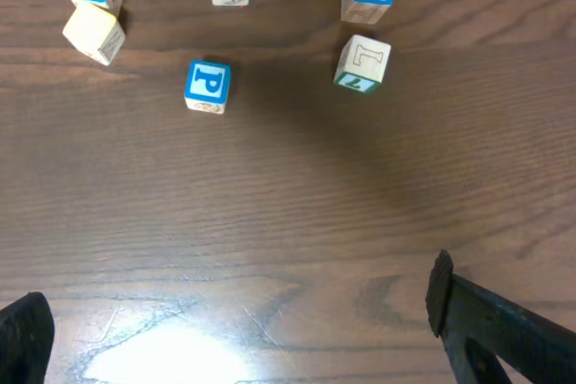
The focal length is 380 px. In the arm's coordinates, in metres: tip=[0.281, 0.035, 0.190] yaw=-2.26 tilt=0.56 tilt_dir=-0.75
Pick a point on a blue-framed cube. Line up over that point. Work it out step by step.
Blue-framed cube: at (209, 75)
Where the gripper would land: (225, 257)
Error right in the picture ≈ -0.012 m
Error up in the picture ≈ 0.133 m
Picture right, in the arm's axes = (cos(yaw), sin(yaw)) = (cos(-2.26), sin(-2.26)) = (-0.636, -0.772)
Picture up, in the arm's axes = (-sin(yaw), cos(yaw)) = (0.772, -0.636)
Move = error right * picture right + error up * picture up = -0.012 * (-0.636, -0.772) + 0.133 * (0.772, -0.636) = (0.110, -0.075) m
Target = tip + move = (0.281, 0.035) + (0.110, -0.075) = (0.391, -0.040) m
Length of the move = sqrt(0.110^2 + (-0.075)^2) = 0.133 m
Lined up to begin with (within 0.02 m)? 0.133 >= 0.02, so no
